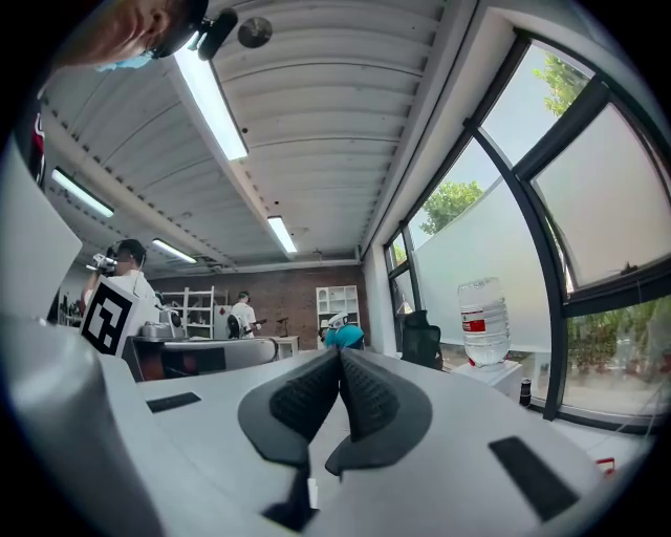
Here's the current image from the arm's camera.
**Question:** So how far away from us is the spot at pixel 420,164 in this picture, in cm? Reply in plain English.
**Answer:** The spot at pixel 420,164 has a depth from the camera of 146.8 centimetres.

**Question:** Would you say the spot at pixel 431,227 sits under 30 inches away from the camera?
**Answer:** No.

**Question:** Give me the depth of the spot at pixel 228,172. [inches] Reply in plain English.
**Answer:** The spot at pixel 228,172 is at a depth of 57.2 inches.

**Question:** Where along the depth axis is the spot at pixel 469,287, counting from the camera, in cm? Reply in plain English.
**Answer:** The estimated depth of the spot at pixel 469,287 from the camera is 72.7 centimetres.

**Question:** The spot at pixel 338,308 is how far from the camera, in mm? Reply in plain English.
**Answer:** In this image, the depth of the spot at pixel 338,308 is roughly 4253 millimetres.

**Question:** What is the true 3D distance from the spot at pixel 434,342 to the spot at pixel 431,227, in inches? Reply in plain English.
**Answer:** The distance separating the spot at pixel 434,342 and the spot at pixel 431,227 is roughly 59.1 inches.

